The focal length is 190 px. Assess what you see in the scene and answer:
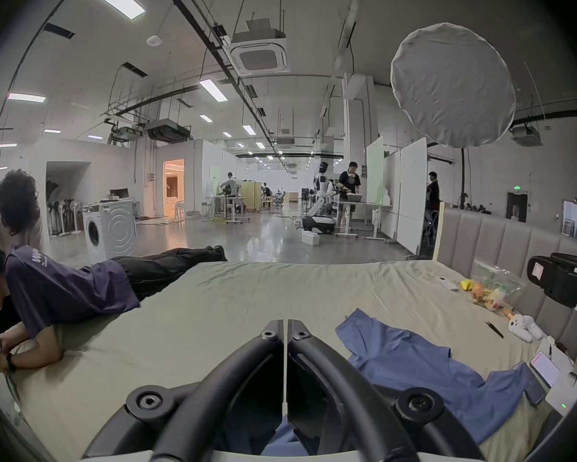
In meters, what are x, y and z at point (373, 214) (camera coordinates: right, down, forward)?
(2.104, -0.418, 4.528)

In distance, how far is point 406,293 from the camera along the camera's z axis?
0.695 m

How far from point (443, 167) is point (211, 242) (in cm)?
948.5

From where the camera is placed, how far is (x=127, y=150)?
528.8 centimetres

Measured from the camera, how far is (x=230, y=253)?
2.871 metres

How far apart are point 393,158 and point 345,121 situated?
3012 mm

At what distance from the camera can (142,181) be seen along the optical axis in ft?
18.850

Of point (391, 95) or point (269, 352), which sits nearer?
point (269, 352)

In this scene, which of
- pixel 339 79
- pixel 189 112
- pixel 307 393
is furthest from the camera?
pixel 189 112

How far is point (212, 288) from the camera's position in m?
0.750

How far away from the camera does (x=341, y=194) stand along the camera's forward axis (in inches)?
163.54

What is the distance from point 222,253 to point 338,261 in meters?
1.633

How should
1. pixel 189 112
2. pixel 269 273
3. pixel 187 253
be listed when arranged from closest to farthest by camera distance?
pixel 269 273
pixel 187 253
pixel 189 112

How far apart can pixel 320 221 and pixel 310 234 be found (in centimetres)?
82.4

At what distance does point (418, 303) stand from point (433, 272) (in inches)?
15.95

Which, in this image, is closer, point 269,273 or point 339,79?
point 269,273

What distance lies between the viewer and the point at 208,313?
56.7 cm

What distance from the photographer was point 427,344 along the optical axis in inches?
15.50

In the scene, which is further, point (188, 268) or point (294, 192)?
point (294, 192)

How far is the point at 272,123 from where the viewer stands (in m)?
7.301

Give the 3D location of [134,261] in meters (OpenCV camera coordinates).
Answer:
(-0.659, 0.126, 0.656)

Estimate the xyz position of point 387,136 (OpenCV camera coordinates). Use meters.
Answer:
(3.367, -3.227, 5.626)

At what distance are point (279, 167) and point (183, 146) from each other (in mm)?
3864
